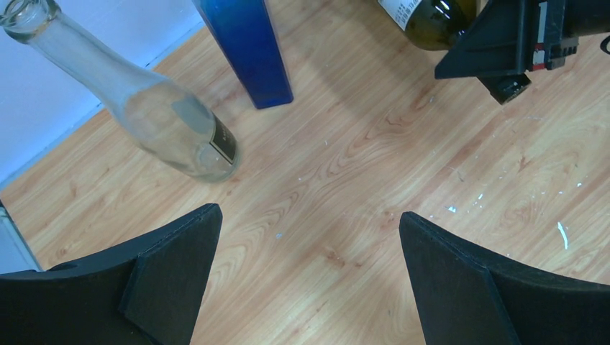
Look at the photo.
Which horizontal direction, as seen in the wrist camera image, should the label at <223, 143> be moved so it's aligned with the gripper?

Right.

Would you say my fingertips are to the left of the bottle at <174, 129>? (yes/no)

No.

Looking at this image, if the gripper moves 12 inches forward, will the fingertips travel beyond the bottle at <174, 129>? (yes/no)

Yes.

